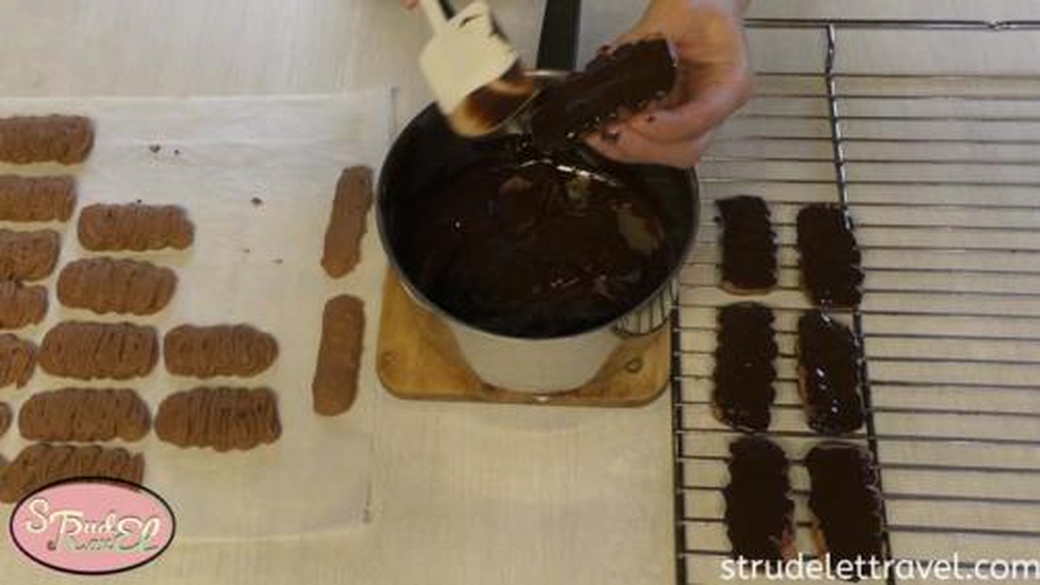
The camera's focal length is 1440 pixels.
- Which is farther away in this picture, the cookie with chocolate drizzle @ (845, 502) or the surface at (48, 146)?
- The surface at (48, 146), I'd say.
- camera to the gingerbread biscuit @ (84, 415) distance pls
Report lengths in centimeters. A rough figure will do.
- Depth: 84 centimeters.
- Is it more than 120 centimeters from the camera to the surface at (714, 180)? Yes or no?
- no
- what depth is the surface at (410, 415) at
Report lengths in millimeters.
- 855 millimeters or so.
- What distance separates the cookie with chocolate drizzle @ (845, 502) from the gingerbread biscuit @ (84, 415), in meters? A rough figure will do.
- Close to 0.44 meters.
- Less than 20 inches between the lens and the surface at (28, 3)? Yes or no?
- no
